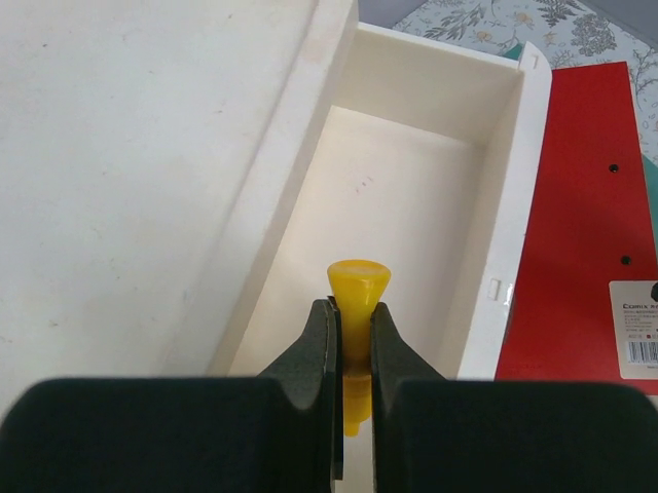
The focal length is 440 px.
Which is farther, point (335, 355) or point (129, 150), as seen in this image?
point (129, 150)

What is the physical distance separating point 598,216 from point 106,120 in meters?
0.38

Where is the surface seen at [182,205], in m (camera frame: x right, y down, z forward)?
(-0.059, -0.016, 0.184)

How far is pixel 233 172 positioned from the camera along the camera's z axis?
18.8 centimetres

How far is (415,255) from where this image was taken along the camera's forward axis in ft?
0.82

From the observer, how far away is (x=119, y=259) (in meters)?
0.18

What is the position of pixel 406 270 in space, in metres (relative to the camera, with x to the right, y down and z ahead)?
(0.044, 0.014, 0.247)

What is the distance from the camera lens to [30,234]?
18.5cm

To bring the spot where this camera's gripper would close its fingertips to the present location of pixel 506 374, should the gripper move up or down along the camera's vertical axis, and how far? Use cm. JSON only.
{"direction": "down", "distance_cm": 8.5}

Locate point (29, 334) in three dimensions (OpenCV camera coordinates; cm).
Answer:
(-10.9, 3.2, 17.0)

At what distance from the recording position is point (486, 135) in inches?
10.36

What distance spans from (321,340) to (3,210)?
161 millimetres

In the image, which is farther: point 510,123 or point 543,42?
point 543,42

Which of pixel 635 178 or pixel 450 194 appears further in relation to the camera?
pixel 635 178

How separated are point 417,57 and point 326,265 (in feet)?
0.40

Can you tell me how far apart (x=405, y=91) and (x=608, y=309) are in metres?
0.25

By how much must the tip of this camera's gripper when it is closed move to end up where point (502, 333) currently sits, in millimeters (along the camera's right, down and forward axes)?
(58, 13, 18)

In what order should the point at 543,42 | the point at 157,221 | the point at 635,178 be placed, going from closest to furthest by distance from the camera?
the point at 157,221
the point at 635,178
the point at 543,42

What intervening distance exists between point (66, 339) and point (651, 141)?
53.4cm

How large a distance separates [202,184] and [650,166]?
0.41 metres

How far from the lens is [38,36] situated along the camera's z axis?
225 millimetres

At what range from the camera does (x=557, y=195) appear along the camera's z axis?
0.38 meters

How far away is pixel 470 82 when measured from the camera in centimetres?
23.1

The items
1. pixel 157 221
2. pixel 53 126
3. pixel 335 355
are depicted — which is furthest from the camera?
pixel 53 126

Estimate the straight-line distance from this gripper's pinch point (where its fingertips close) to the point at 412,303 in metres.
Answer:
0.10

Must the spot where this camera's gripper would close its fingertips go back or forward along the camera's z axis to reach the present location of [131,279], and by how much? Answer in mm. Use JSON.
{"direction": "forward", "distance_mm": 25}

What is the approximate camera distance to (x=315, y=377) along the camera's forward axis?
0.270 feet
